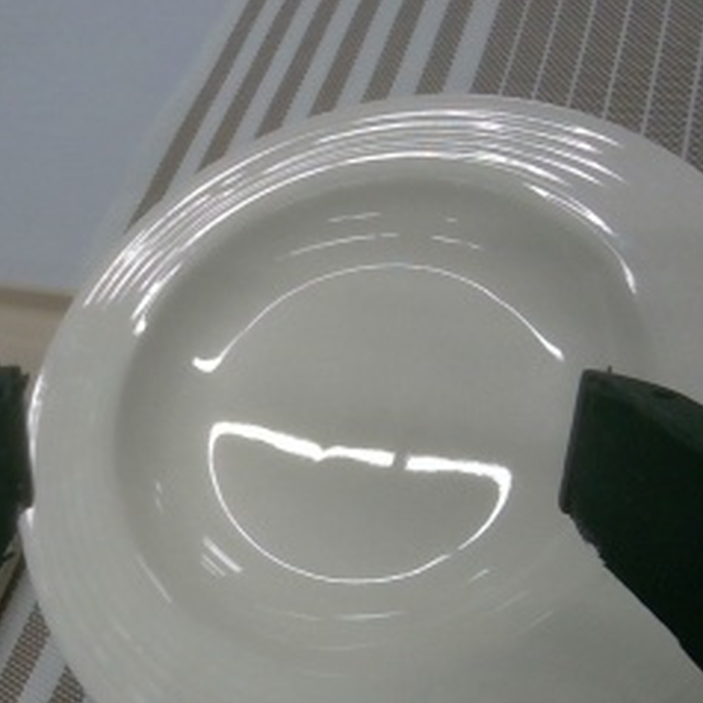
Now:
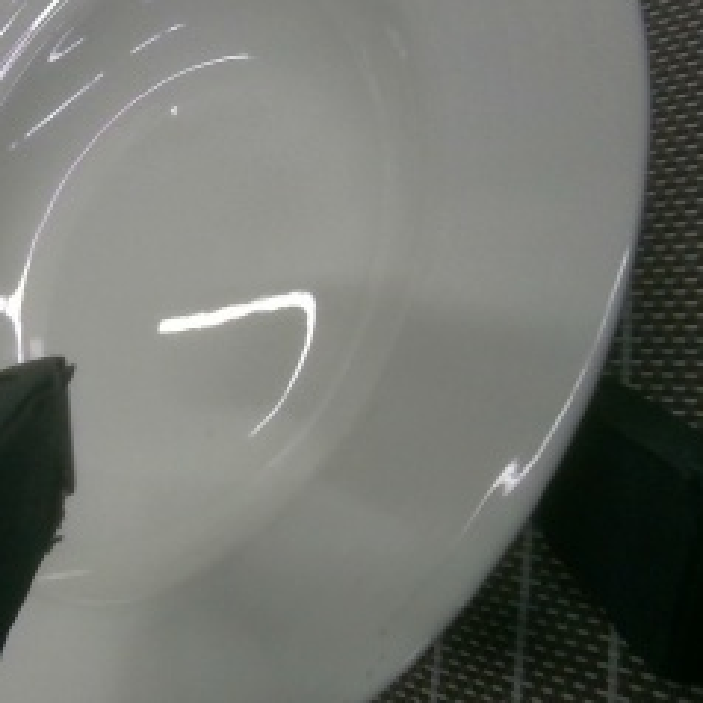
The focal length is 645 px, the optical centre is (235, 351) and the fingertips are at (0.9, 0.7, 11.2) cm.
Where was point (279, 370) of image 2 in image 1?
[458, 528]
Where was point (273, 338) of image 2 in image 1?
[466, 497]
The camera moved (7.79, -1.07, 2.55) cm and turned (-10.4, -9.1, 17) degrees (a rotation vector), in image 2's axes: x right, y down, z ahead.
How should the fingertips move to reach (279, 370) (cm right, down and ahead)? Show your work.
Same point in image 1: (458, 528)
Lens distortion: small
With the camera's turn undone = (458, 528) rotated by (10.4, 9.1, -17) degrees = (600, 326)
Shift in x = 600 - 279 = 321 px
Pixels from centre = 600 - 235 = 365 px
Depth = (focal length * move right - pixels from centre * move ahead) / shift = (645 * 7.79 - 365 * 2.55) / 321 = (5024.55 - 930.75) / 321 = 4093.8 / 321 = 12.8 cm
Right of the camera = (x - centre x) * depth / focal length = (279 - 235) * 12.8 / 645 = 0.9 cm
Down from the camera = (y - centre y) * depth / focal length = (370 - 351) * 12.8 / 645 = 0.4 cm
From the fingertips = (right, down, depth) - fingertips = (0.9, 0.4, 12.8) - (0.9, 0.7, 11.2) = (0.0, -0.3, 1.6) cm
Between the fingers? maybe
